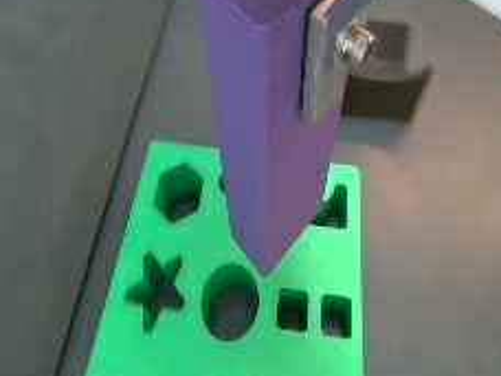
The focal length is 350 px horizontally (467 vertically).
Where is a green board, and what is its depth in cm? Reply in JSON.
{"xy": [190, 330], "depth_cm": 29.8}
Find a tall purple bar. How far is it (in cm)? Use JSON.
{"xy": [275, 161], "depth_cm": 16.3}
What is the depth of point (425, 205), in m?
0.40
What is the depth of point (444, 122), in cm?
45.4
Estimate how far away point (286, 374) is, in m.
0.28
